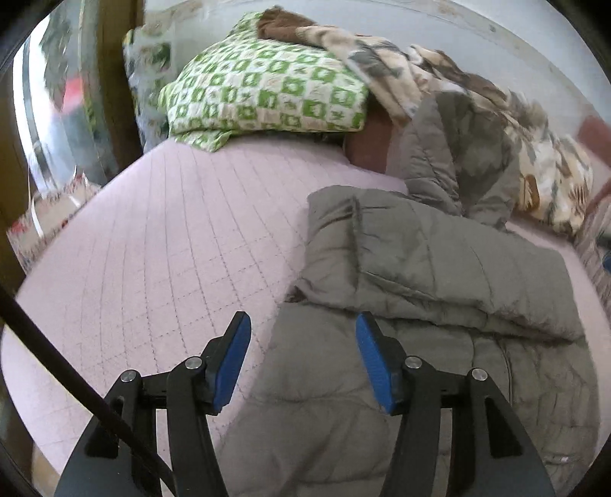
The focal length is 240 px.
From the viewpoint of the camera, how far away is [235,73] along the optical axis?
38.0cm

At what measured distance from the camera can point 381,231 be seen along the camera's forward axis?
19.7 cm

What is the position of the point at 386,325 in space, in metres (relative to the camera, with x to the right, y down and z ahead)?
(0.072, 0.061, 0.191)

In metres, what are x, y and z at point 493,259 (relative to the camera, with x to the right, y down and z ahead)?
(0.214, 0.004, 0.203)

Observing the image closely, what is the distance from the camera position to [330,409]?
14.0 cm

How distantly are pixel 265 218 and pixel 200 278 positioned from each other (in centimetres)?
13.0

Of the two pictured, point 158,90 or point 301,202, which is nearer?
point 301,202

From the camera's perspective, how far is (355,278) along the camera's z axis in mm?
200

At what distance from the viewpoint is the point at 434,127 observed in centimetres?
29.4

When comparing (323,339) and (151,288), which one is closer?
(323,339)

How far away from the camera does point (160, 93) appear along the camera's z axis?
0.468 meters

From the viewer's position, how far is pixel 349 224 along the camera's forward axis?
24.1 centimetres

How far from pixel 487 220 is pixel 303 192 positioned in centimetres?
32.9

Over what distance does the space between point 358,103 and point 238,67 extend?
275 millimetres

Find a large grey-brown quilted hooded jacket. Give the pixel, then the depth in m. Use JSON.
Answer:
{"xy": [431, 275], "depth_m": 0.180}

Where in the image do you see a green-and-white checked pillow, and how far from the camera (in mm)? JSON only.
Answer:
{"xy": [264, 91], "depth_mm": 379}

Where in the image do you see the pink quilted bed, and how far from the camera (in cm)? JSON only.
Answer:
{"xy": [183, 237], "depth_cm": 29.2}

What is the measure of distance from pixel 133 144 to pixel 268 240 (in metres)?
0.854

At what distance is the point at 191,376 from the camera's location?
0.065 m
